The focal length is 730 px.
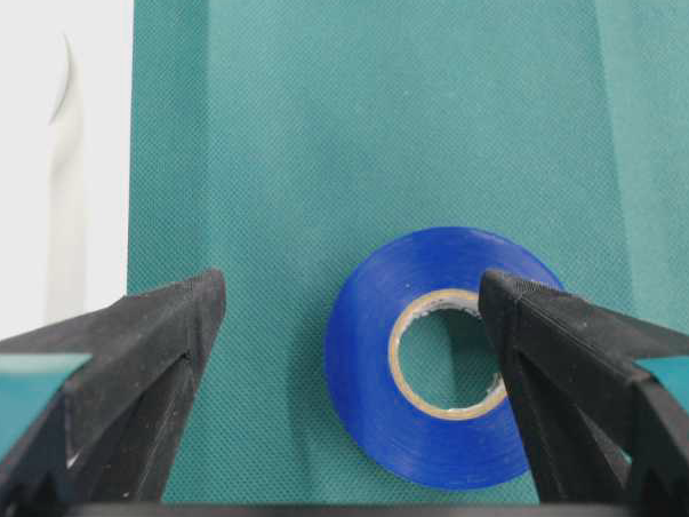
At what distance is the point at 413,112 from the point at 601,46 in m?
0.069

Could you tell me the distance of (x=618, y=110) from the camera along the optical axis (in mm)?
245

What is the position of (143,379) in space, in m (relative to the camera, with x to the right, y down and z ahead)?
(-0.033, 0.020, 0.119)

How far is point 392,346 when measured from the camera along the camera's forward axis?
0.211 meters

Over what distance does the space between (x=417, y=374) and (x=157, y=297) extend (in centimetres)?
11.0

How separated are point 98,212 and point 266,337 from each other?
0.230 ft

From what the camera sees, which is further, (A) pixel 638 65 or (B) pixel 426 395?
(A) pixel 638 65

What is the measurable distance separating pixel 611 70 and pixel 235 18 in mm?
131

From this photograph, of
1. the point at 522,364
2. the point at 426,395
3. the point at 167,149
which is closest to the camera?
the point at 522,364

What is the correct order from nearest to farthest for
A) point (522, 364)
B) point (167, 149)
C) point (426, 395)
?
point (522, 364), point (426, 395), point (167, 149)

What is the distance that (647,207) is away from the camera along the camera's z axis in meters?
0.236

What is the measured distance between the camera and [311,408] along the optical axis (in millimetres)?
225

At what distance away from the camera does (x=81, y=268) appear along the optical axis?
9.27 inches

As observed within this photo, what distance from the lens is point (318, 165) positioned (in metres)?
0.244

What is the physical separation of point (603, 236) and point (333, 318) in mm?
92

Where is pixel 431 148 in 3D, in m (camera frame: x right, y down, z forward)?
(0.029, -0.037, 0.244)

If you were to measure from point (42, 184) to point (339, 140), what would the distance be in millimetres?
101

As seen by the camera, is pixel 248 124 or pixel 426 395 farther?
pixel 248 124

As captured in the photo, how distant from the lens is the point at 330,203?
0.240 meters

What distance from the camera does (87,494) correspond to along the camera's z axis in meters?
0.120

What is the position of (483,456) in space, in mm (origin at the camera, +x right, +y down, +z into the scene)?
(39, 55, 202)

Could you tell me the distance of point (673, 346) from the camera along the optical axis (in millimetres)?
108
